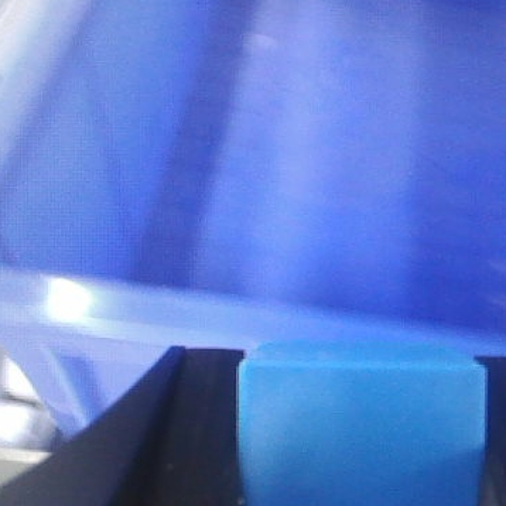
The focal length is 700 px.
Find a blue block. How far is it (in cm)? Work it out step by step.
Position in the image: (362, 438)
Opposite edges: (243, 479), (477, 480)
Size in pixels = sqrt((477 - 243)^2 + (480 - 479)^2) = 234 px
Actual size ≈ 3.2 cm
Distance from the camera = focal length * actual size / size in pixels = 700 * 3.2 / 234 = 9.6 cm
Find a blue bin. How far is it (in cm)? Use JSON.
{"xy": [482, 147], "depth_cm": 52.0}
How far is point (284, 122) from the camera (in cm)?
50.1
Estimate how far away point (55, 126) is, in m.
0.282
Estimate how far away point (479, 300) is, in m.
0.438
